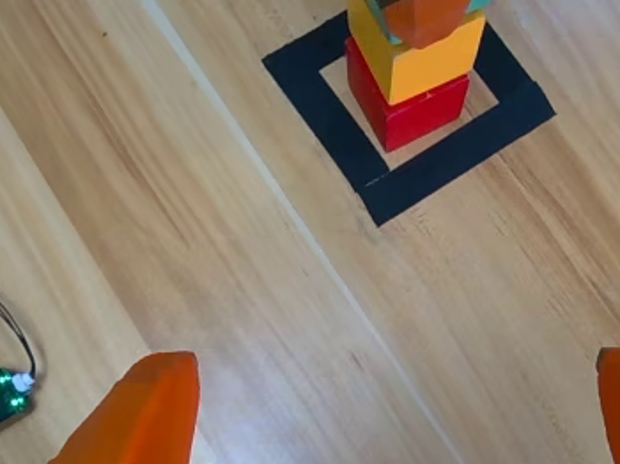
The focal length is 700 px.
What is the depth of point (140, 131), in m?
0.332
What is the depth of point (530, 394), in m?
0.315
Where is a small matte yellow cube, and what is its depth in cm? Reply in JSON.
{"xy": [404, 73], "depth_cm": 26.7}
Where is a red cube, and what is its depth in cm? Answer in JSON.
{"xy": [401, 124], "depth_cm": 30.9}
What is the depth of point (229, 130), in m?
0.332
